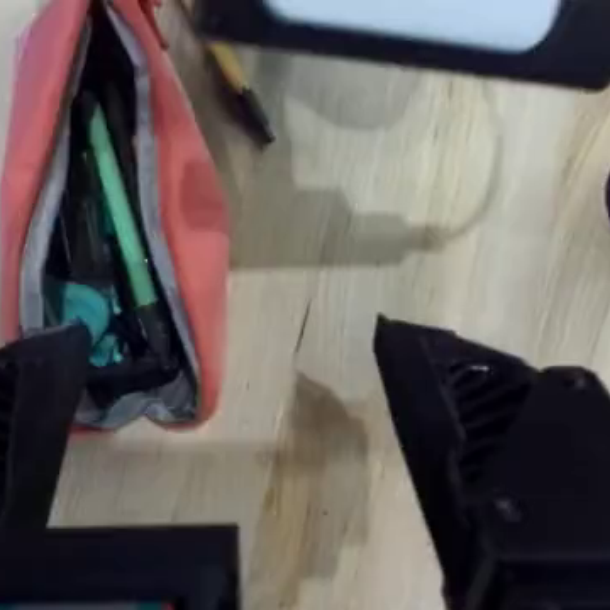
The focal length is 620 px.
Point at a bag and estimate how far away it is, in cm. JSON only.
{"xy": [104, 134], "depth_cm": 30.8}
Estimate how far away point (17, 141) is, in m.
0.266
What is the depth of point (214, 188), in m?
0.288
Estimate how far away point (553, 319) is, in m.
0.371
